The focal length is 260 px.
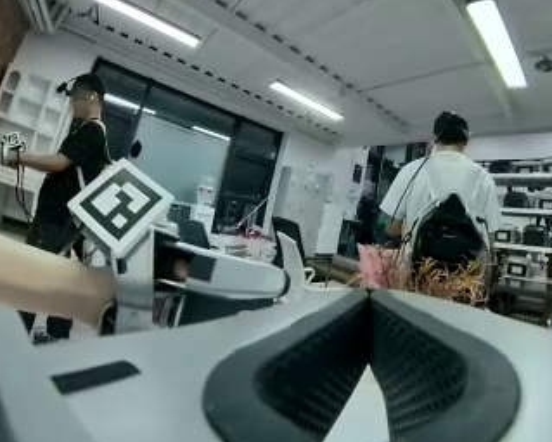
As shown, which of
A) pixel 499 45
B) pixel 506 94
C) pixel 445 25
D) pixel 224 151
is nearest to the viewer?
pixel 499 45

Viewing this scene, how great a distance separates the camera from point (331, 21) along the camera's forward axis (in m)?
1.96

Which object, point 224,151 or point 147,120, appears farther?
point 224,151

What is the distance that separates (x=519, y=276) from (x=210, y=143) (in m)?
4.91

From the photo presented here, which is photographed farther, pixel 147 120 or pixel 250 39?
pixel 147 120

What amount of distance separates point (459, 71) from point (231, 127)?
150.65 inches

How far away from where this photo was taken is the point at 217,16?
2.19m

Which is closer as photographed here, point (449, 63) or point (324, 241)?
point (449, 63)

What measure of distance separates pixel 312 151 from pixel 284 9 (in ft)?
10.08

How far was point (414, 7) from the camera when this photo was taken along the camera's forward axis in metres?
1.43

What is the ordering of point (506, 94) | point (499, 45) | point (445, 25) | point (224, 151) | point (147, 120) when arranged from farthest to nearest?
point (224, 151) → point (147, 120) → point (506, 94) → point (445, 25) → point (499, 45)

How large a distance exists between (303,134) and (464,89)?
308.5 cm

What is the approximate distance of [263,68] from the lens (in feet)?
10.69

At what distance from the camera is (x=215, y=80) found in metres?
4.00

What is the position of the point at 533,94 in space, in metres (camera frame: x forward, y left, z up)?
(1.732, -2.820, 1.358)

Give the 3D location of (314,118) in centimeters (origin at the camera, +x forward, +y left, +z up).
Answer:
(459.9, -63.2, 187.5)

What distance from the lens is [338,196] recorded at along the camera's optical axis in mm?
5205

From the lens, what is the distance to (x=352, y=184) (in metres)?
5.34

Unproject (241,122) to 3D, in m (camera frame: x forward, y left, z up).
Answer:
(4.686, 0.689, 1.739)

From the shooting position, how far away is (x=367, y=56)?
2.31 m

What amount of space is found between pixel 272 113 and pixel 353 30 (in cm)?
264.9

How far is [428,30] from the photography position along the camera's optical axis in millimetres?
1602

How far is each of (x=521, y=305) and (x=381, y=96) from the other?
10.279 feet
